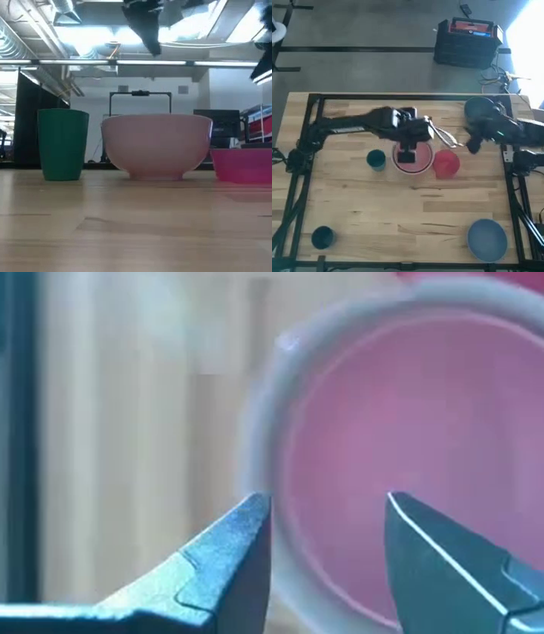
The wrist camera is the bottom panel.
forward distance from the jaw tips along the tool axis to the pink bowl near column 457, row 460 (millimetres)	128
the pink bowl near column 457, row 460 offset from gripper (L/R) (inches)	right by 3.0
